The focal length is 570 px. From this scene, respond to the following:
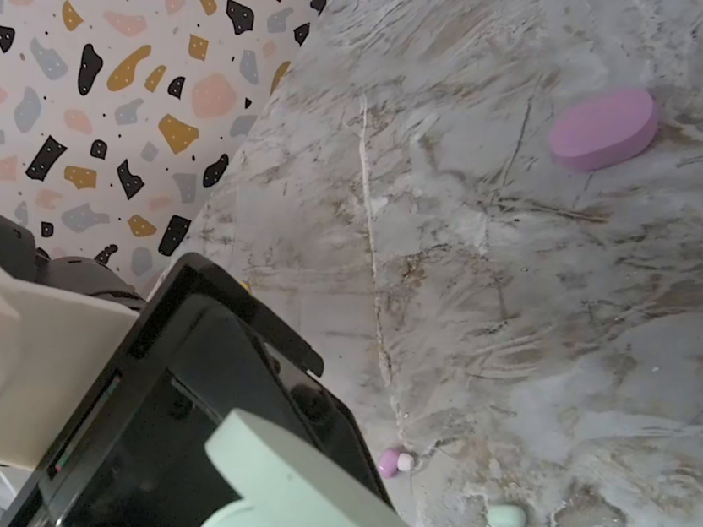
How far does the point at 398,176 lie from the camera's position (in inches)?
21.32

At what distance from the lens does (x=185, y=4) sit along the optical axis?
692 mm

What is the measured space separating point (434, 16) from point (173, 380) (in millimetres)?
543

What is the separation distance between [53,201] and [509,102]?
1.687ft

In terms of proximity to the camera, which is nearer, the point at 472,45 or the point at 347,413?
the point at 347,413

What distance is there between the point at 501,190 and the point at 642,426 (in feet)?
0.626

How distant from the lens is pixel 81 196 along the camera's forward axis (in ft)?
2.238

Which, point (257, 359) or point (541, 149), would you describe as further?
point (541, 149)

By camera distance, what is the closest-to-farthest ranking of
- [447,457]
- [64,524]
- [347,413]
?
1. [64,524]
2. [347,413]
3. [447,457]

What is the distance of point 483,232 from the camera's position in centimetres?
46.6

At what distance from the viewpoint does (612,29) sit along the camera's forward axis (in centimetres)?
48.3

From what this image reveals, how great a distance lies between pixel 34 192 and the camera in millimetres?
646

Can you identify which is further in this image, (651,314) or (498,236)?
(498,236)

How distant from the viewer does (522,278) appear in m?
0.429

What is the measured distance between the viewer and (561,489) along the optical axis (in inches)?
13.91

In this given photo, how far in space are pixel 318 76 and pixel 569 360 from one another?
0.424 meters

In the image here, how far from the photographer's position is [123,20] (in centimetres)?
65.3

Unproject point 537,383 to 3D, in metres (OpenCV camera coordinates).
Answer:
(0.116, 0.075, 0.390)

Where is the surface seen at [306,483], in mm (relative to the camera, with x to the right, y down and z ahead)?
(-7, 33, 86)

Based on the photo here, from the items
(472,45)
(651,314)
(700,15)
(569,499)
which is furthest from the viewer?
(472,45)

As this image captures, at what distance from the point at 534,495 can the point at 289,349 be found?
0.830 ft

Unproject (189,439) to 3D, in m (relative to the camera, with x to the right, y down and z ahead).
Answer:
(-0.042, 0.043, 0.138)

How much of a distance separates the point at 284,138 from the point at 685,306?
1.416 ft
